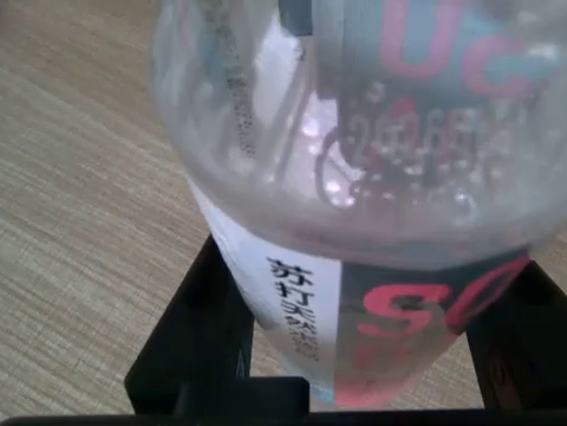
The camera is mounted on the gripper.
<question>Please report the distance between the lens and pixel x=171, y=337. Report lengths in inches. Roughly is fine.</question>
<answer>3 inches</answer>
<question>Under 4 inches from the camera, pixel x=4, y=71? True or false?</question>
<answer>False</answer>
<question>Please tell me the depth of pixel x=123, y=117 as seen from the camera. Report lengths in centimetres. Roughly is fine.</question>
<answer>21 centimetres</answer>
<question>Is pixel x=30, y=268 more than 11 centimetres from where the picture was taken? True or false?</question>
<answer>True</answer>
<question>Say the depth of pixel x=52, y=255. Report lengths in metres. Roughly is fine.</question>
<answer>0.19 metres</answer>
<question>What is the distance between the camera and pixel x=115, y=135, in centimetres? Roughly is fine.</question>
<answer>21 centimetres</answer>
